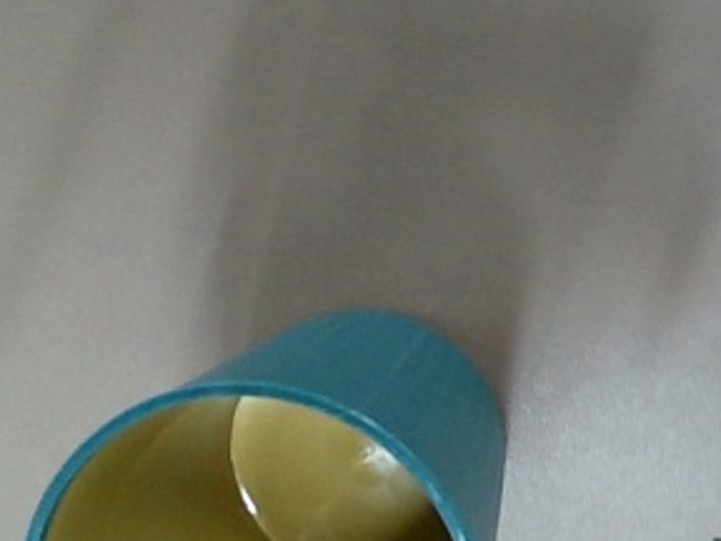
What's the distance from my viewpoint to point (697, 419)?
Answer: Approximately 9.6 inches.
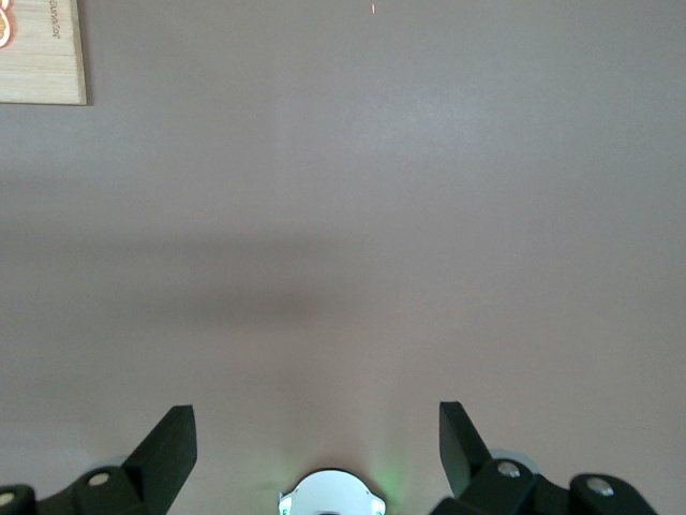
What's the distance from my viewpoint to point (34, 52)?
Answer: Approximately 23.0 inches.
